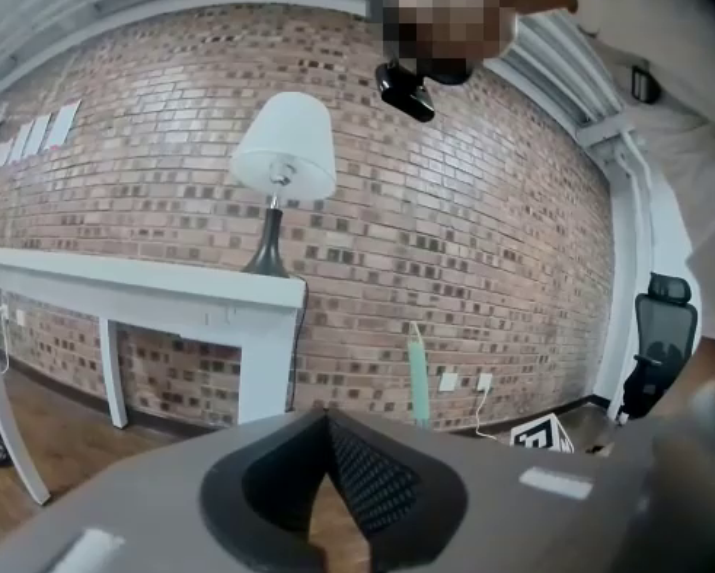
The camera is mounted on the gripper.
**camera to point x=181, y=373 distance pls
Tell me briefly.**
Somewhere near 0.662 metres.

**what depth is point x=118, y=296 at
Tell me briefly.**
Depth: 0.158 metres.

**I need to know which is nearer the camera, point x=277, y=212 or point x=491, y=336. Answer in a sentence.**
It looks like point x=277, y=212 is nearer.

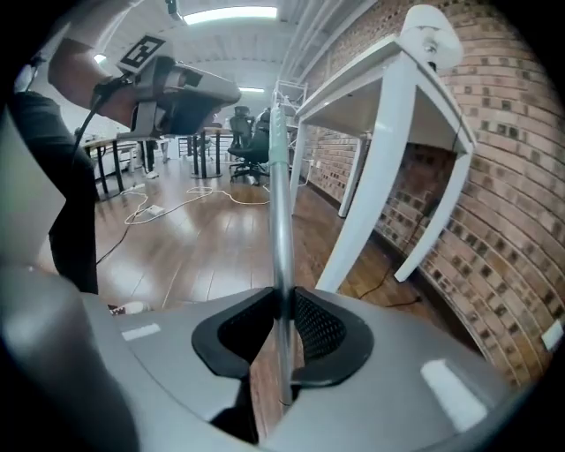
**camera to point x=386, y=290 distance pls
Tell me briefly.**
Somewhere near 0.515 metres.

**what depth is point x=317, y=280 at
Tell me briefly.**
Depth: 0.556 metres.

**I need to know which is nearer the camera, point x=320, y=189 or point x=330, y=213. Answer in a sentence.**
It looks like point x=330, y=213 is nearer.

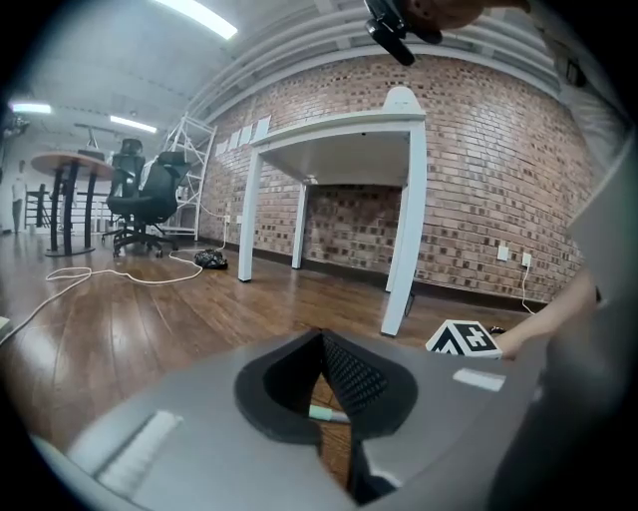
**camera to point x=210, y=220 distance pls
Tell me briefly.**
Somewhere near 1.858 metres.

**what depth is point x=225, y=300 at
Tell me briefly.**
Depth: 0.526 metres.

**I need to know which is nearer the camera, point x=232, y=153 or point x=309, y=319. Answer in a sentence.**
It looks like point x=309, y=319 is nearer.

